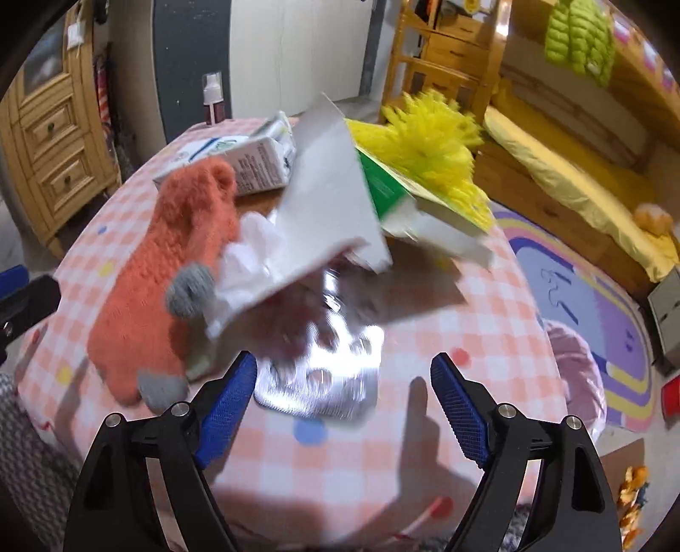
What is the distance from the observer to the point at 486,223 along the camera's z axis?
19.5 cm

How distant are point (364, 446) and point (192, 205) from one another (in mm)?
140

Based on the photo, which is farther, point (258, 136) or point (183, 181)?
point (258, 136)

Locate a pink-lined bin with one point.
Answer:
[573,377]

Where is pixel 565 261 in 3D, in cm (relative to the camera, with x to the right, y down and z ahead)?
(105.9, -12.8, 91.6)

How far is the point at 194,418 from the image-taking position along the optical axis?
65 millimetres

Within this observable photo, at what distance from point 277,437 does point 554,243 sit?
4.726ft

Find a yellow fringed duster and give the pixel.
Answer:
(429, 144)

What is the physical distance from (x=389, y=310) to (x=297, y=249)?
69 mm

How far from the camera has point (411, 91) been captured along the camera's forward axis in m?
1.169

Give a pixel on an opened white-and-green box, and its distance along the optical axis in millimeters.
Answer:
(340, 199), 123 millimeters

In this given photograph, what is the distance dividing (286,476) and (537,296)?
38.82 inches

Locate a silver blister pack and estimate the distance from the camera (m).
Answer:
(327,374), 0.121 m

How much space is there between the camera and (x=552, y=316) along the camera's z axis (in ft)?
2.322

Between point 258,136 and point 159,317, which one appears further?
point 258,136

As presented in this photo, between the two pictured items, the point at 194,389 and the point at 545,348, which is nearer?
the point at 194,389

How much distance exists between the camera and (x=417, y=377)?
0.408ft

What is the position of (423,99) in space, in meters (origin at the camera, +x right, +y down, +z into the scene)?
(0.047, -0.112, 0.120)

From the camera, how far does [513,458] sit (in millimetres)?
48

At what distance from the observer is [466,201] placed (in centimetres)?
18.3

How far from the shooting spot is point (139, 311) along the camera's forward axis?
101 millimetres
